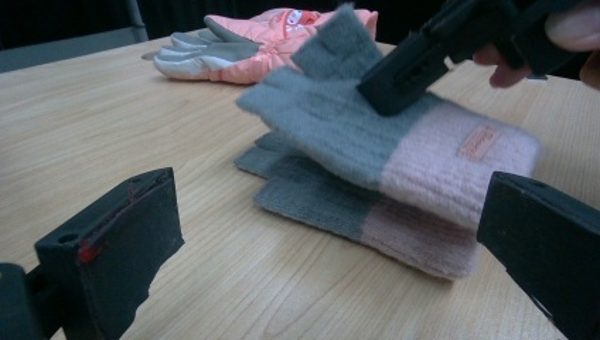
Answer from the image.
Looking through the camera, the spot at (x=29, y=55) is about 88 cm away.
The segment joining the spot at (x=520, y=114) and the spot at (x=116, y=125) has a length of 37 cm.
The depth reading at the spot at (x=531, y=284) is 7 cm.
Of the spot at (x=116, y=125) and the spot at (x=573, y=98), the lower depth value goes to the spot at (x=116, y=125).
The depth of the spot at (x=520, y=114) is 28 cm.
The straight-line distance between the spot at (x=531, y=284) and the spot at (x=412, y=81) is 11 cm.
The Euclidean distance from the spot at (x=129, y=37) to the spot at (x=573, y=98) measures 126 cm.
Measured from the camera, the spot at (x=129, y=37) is 110 cm away.
